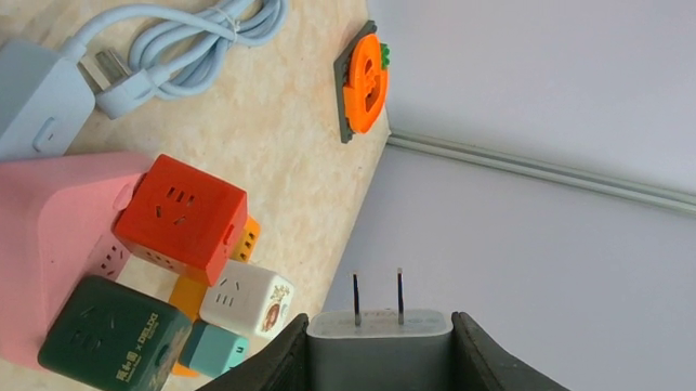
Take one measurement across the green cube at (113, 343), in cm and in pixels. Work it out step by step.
Actual size ≈ 5.6 cm
Opposite edges: (96, 387), (135, 290)
Size in pixels = √((135 - 96)² + (387 - 290)²) = 105 px
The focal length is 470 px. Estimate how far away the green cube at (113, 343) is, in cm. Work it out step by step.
Depth = focal length · actual size / size in pixels = 470 · 5.6 / 105 = 25.1 cm
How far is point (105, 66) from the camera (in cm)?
28.7
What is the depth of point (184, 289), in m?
0.415
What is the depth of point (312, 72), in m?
0.558
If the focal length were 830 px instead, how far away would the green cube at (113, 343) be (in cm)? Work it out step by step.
Depth = focal length · actual size / size in pixels = 830 · 5.6 / 105 = 44.3 cm
